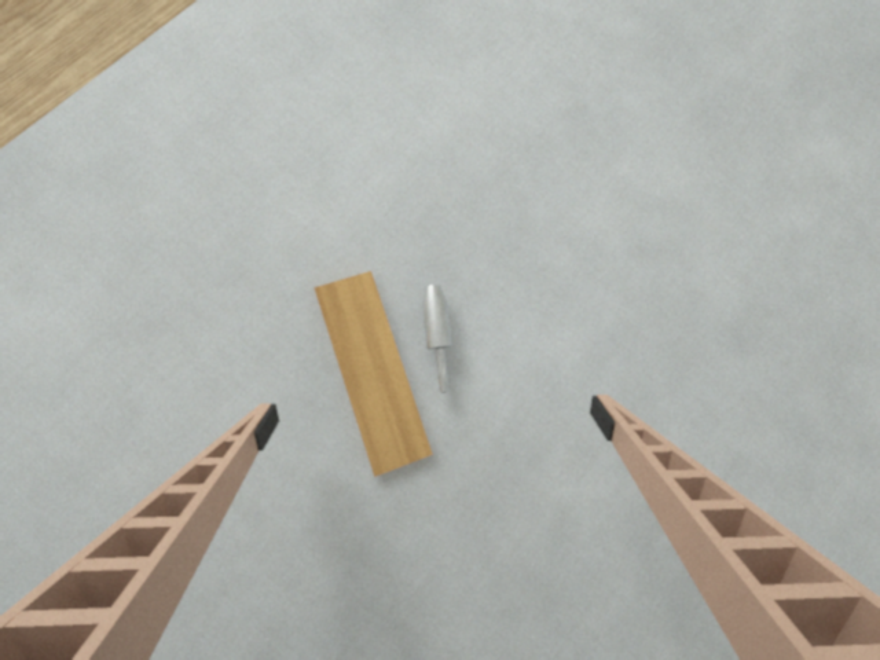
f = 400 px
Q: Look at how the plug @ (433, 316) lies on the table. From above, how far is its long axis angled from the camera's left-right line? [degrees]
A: 83
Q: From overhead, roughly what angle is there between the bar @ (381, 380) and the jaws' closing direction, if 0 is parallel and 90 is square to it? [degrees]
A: 72
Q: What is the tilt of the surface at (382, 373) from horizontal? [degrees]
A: 0
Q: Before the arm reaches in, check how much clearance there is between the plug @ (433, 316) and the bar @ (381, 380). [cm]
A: 1.0
